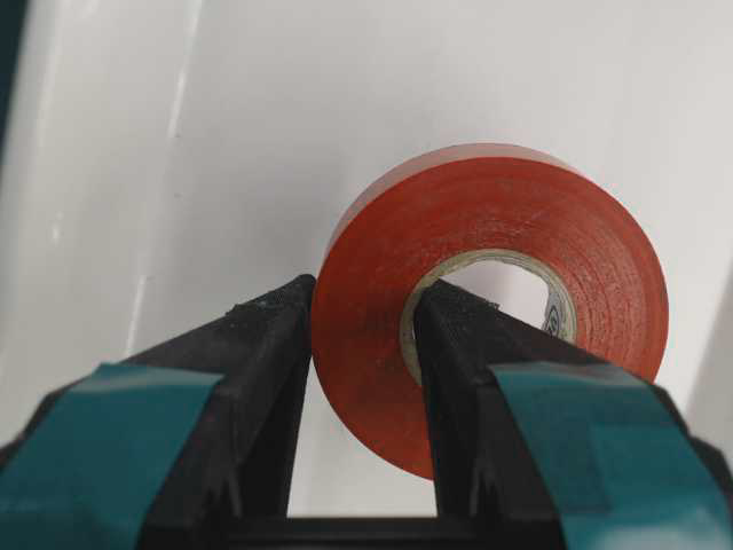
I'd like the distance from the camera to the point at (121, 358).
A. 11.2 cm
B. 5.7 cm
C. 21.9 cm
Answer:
A
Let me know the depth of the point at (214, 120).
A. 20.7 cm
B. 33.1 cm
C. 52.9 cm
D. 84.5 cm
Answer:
A
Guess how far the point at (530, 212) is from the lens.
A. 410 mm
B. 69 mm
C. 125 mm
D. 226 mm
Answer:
C
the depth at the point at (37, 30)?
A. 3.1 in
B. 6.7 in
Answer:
B
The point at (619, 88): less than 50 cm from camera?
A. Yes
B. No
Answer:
A
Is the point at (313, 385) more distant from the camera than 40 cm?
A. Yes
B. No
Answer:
B
